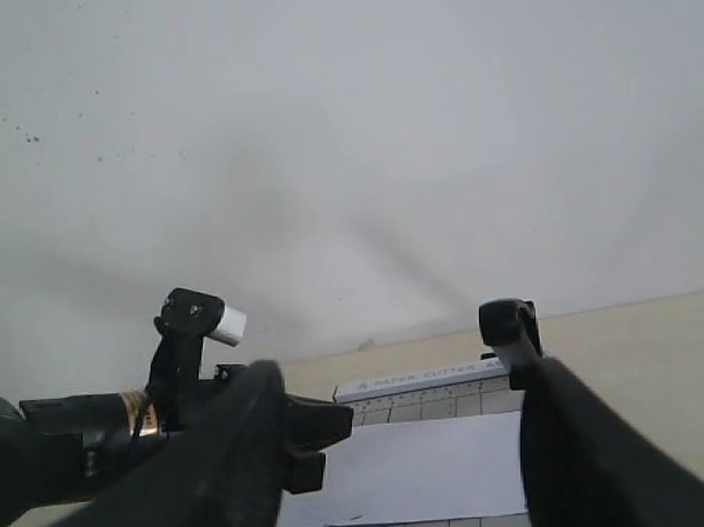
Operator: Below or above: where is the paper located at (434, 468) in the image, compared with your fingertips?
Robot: below
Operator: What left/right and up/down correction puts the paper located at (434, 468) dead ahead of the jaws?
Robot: 0.9 inches to the right and 10.6 inches down
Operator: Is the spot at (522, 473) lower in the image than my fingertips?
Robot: yes
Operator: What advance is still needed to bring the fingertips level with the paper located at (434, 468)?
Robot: 11.9 inches
